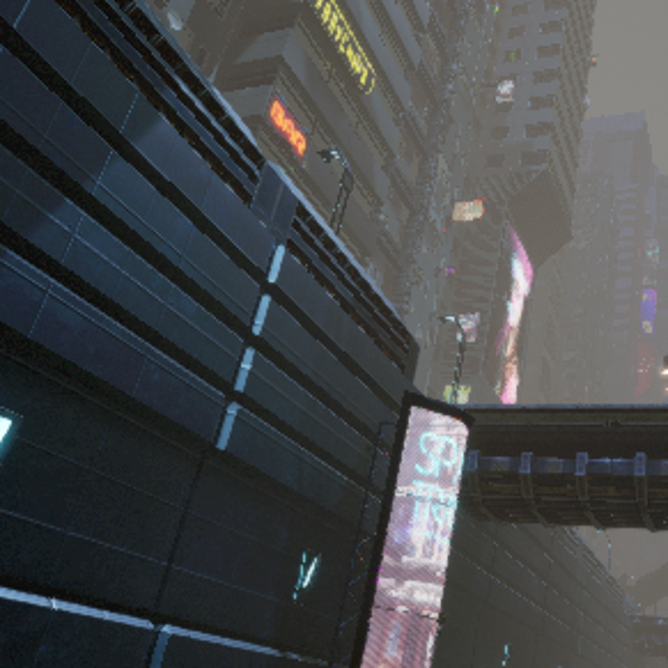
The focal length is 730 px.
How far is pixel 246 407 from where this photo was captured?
11.7m

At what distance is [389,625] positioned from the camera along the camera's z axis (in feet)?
50.0

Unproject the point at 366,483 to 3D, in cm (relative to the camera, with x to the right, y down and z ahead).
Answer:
(71, 294, 1442)

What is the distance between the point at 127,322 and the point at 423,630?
9.37 m

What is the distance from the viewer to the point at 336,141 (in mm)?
33312

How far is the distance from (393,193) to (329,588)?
33363mm

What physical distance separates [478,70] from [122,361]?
177 feet

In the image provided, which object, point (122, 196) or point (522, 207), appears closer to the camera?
point (122, 196)

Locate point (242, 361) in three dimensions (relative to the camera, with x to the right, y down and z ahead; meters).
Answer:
(-1.26, 0.45, 11.60)

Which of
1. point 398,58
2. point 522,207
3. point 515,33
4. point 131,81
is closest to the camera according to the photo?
point 131,81

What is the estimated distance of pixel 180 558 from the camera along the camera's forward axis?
34.3ft

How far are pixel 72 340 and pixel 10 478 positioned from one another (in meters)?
1.59

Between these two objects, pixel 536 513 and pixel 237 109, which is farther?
pixel 237 109

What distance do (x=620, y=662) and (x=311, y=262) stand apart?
1340 inches

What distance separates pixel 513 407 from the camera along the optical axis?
16638 millimetres

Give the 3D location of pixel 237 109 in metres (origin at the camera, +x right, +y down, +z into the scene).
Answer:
(-3.23, -8.29, 29.39)

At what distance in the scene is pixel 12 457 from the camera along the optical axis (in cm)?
860

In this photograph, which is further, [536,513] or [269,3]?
[269,3]

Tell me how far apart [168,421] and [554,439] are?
9547 millimetres

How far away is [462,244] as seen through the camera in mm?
56887

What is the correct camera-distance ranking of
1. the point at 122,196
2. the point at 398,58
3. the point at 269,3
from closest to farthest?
the point at 122,196, the point at 269,3, the point at 398,58

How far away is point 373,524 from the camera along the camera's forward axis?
14463mm

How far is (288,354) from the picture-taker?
12.4 metres
